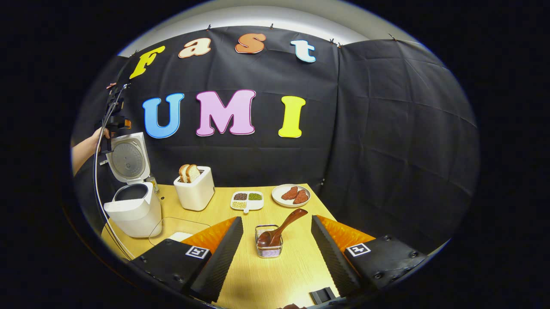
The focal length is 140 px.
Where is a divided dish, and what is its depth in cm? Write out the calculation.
Location: (246, 200)
Endpoints: (230, 202), (264, 202)
Span in the image = 264 - 230 = 34 px
True span ≈ 15.9 cm
Depth = focal length × true span / span in the image = 140 × 15.9 / 34 = 65.5 cm
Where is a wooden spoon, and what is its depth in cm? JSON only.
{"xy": [283, 225], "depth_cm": 32.7}
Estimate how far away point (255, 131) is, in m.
0.812
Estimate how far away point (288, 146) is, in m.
0.901
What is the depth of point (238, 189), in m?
0.733
